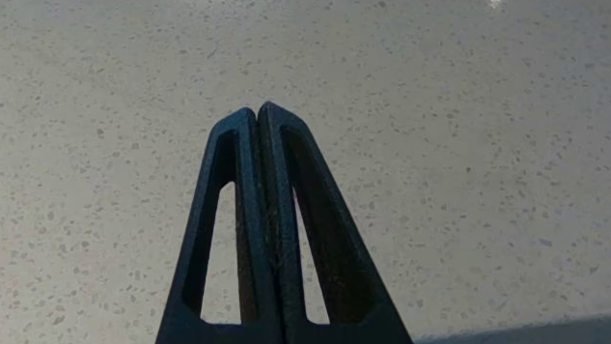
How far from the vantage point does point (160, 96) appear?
1.229ft

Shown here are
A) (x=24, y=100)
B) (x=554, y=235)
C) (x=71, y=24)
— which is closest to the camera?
(x=554, y=235)

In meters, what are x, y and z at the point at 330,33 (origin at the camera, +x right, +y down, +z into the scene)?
(0.015, -0.090, 0.410)

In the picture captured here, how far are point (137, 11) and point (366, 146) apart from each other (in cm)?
19.9

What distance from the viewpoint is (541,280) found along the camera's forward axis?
0.976 ft

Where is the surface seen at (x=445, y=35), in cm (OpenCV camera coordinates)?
(8.5, -8.5, 40.5)

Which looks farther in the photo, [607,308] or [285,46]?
[285,46]

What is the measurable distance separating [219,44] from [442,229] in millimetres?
187

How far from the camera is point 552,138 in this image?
351 mm

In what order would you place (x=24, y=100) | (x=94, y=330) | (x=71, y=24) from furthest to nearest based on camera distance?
(x=71, y=24) → (x=24, y=100) → (x=94, y=330)

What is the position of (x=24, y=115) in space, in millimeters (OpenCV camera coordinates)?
(-175, -35, 366)

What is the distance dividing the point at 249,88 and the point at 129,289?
0.478 feet

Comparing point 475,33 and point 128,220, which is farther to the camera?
point 475,33

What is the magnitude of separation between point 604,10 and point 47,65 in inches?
14.10

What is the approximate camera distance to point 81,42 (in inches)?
16.13

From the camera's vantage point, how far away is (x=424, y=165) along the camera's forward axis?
34.0cm

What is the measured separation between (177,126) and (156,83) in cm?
4.1

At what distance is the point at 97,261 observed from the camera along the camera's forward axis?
30.3 cm

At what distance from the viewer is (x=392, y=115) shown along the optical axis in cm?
36.3

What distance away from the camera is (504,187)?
0.33 metres

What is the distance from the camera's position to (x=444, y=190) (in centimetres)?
32.9

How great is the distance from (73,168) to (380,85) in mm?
185
